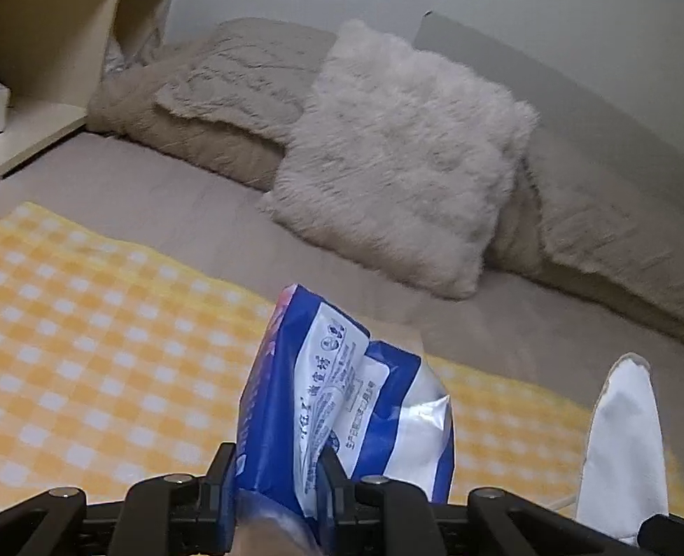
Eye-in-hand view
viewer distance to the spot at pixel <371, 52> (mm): 785
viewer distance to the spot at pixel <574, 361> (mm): 789
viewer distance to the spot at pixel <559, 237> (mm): 973
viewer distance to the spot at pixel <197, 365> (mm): 474
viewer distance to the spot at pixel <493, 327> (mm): 783
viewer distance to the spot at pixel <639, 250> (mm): 1011
